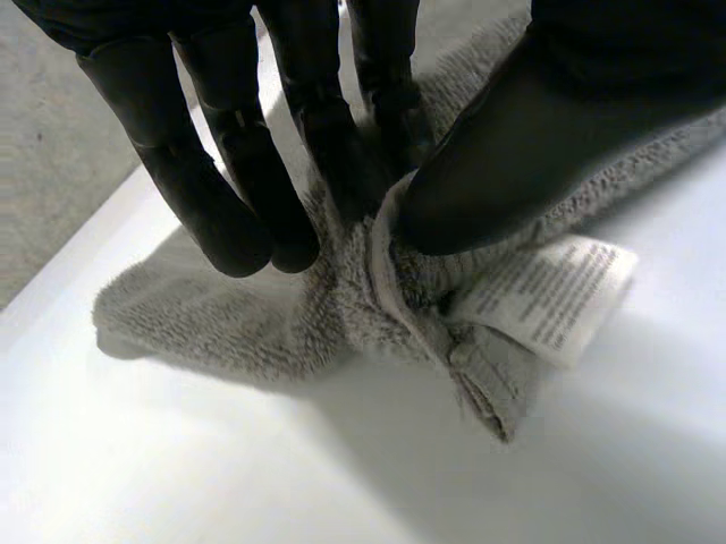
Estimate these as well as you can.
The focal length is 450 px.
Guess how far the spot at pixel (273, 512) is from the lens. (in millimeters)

I'd estimate 154 millimeters.

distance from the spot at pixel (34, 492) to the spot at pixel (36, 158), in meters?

0.445 meters or so.

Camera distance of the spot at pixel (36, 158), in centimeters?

53.2 centimeters from the camera.

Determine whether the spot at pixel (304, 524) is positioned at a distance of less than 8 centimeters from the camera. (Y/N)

N

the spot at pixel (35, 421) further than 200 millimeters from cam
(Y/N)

Y

